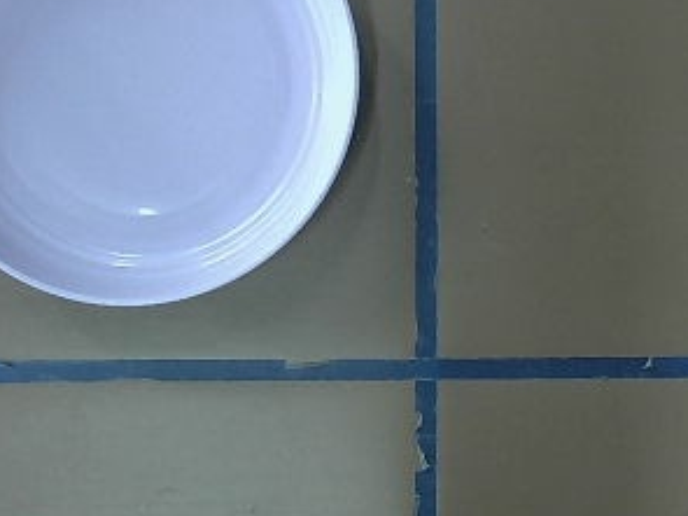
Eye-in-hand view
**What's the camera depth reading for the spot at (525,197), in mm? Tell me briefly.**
496 mm from the camera.

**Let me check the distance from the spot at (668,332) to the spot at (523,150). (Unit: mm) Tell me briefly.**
Straight line: 107 mm.

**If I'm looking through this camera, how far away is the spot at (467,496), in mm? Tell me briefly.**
Around 498 mm.

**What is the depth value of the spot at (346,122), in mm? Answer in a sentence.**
The camera is 478 mm from the spot at (346,122).

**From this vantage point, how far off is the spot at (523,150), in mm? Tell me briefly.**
Approximately 496 mm.

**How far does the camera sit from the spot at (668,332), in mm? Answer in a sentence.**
The camera is 493 mm from the spot at (668,332).

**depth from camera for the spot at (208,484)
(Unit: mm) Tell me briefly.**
About 503 mm from the camera.

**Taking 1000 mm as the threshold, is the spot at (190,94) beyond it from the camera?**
No.

